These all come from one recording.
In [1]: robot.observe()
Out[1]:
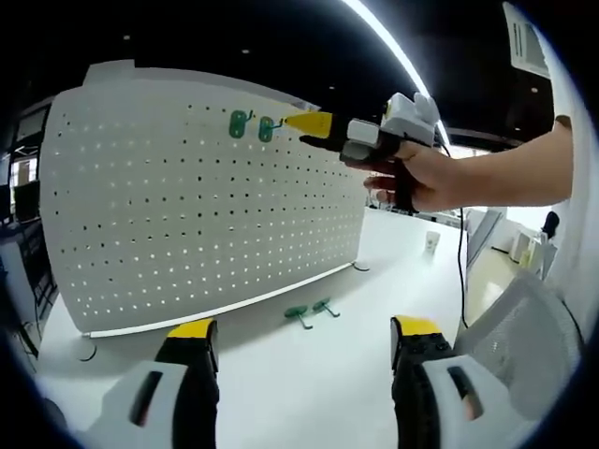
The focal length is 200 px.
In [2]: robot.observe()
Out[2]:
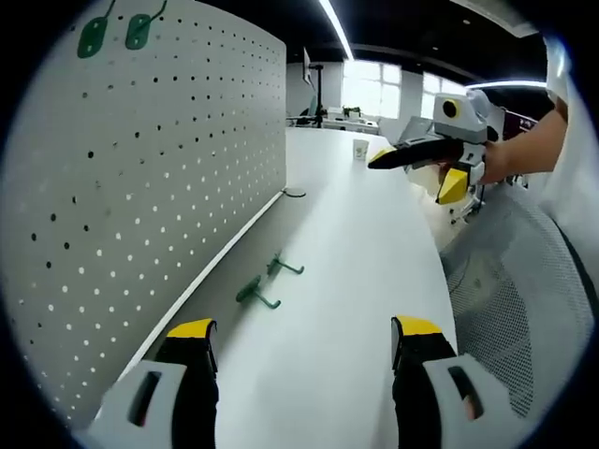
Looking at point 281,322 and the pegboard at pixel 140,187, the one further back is point 281,322.
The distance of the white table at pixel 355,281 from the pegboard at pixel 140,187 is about 0.278m.
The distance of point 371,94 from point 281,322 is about 5.808m.
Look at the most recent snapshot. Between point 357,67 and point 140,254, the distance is 6.042m.
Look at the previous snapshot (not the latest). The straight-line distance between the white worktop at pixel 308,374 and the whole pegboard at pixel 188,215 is 0.272m.
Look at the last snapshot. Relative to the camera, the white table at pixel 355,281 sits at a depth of 0.259m.
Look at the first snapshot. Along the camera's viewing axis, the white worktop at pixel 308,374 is 0.211m out.
